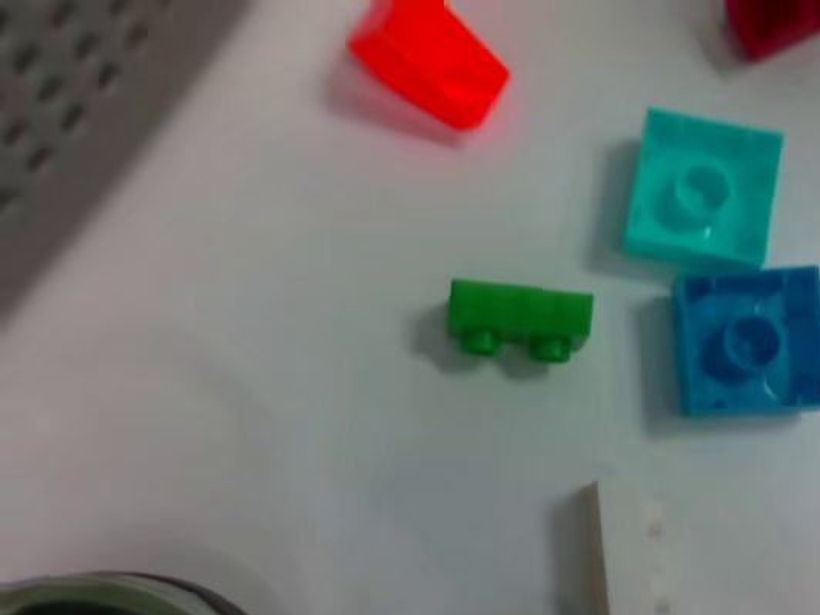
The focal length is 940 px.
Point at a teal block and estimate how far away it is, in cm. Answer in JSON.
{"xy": [705, 188], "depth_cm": 21.7}
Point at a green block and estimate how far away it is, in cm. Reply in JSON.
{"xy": [523, 316], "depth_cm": 20.4}
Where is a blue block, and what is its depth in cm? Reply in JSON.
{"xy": [754, 341], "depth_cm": 21.2}
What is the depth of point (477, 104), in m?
0.22
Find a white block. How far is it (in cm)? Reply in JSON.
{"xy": [625, 557], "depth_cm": 19.6}
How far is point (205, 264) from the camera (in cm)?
21.9
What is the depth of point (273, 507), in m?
0.21
